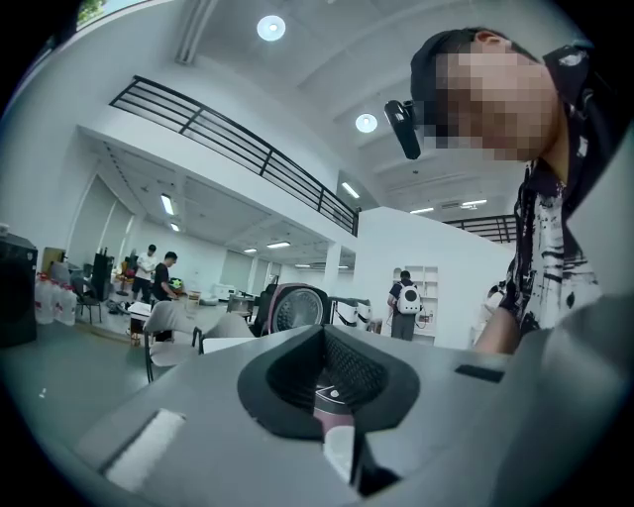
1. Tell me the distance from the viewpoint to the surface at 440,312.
I'd say 229.6 centimetres.
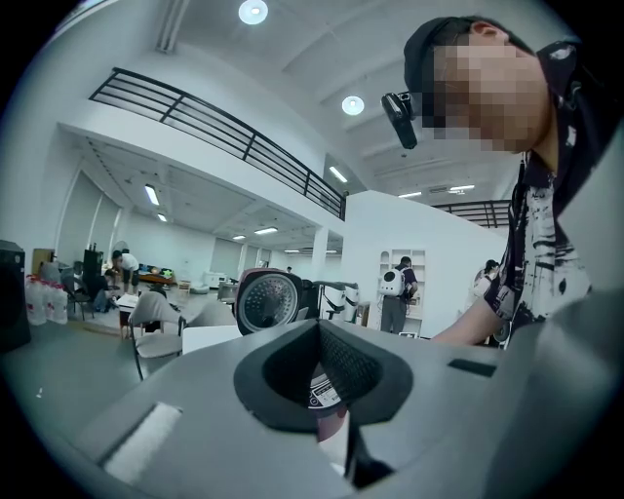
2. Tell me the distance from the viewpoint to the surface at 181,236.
I'd say 501.5 centimetres.
